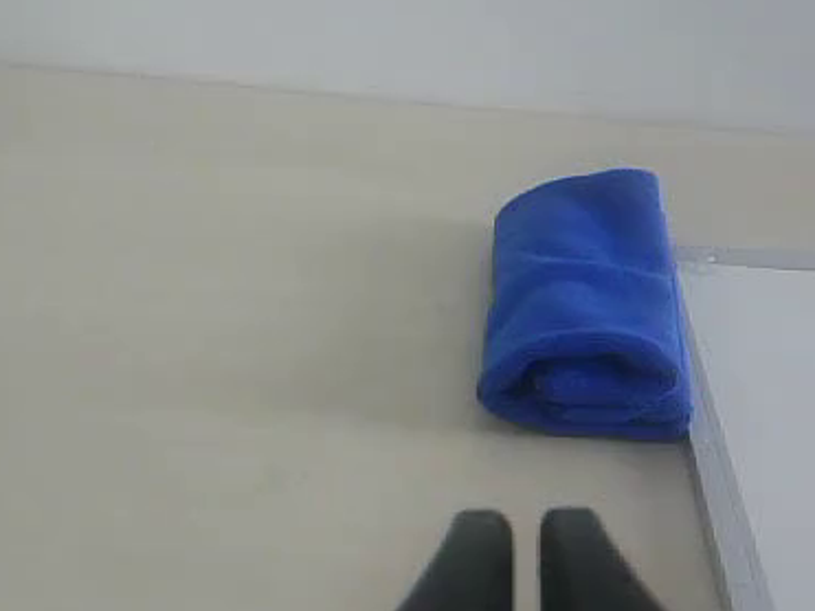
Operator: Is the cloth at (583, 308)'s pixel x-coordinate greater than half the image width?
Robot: Yes
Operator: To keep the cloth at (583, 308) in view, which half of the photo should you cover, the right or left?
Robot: Left
